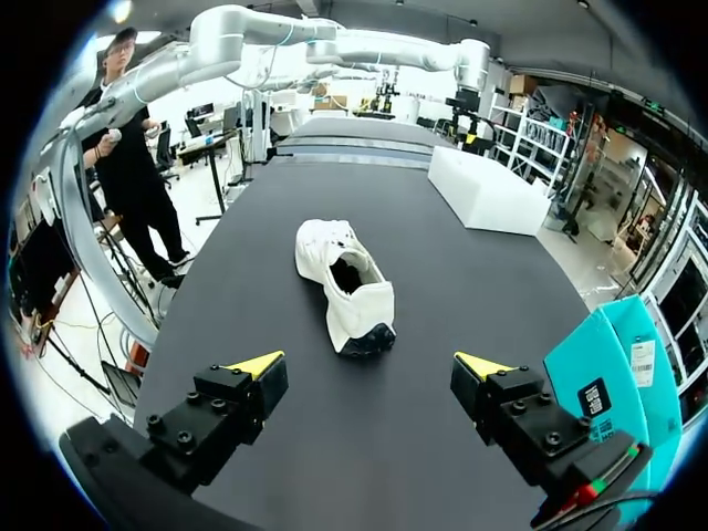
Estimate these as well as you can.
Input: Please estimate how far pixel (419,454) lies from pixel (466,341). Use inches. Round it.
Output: 8 in
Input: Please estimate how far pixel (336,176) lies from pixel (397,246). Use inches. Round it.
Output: 17 in
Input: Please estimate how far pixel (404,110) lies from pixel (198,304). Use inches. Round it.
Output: 163 in
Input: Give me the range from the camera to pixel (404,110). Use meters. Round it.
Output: 3.23 m
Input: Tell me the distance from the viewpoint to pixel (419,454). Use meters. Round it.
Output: 0.22 m
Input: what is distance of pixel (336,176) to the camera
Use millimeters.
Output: 778 mm
